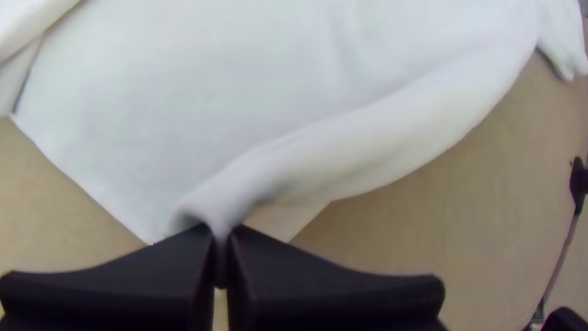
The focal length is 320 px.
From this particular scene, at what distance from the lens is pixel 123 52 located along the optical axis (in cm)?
15.8

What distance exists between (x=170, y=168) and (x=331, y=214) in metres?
0.10

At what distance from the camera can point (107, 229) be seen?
150 millimetres

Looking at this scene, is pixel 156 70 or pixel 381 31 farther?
pixel 381 31

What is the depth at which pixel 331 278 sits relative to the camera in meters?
0.06

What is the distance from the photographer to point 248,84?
17.8 cm

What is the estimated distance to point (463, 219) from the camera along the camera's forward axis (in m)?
0.21

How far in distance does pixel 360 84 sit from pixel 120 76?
147 millimetres

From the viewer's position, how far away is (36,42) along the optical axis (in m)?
0.14

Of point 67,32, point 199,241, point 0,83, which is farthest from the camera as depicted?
point 67,32

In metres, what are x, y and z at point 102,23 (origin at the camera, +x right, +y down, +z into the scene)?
(-0.114, -0.089, 0.156)

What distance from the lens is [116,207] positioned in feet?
0.50

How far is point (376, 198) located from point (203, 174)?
0.342 ft

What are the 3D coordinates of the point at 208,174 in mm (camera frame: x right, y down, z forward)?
(-46, 5, 167)

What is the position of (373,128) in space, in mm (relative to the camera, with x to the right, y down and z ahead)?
(42, -18, 162)

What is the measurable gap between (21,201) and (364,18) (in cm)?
25.4

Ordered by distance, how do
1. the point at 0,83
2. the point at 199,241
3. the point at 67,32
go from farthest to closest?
the point at 67,32 → the point at 0,83 → the point at 199,241

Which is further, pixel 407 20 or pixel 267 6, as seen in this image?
pixel 407 20

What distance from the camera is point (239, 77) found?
0.18 meters

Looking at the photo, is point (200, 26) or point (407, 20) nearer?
point (200, 26)

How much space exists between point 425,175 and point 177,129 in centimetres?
16.0

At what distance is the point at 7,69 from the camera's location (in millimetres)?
126

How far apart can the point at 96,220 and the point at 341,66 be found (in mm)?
173
